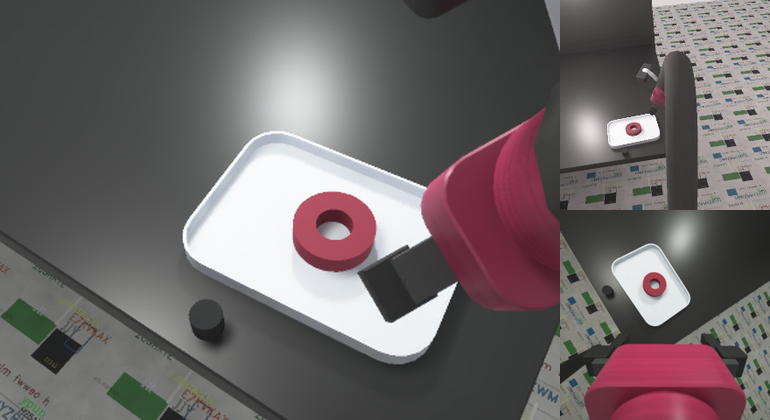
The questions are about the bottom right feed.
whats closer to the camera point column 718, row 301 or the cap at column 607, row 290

cap at column 607, row 290

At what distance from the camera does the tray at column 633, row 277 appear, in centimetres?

33.5

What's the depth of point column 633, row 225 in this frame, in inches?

13.7

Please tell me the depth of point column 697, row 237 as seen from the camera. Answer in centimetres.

39.7

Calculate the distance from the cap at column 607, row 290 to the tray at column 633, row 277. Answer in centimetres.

8.5

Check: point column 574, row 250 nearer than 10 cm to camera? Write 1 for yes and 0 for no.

0

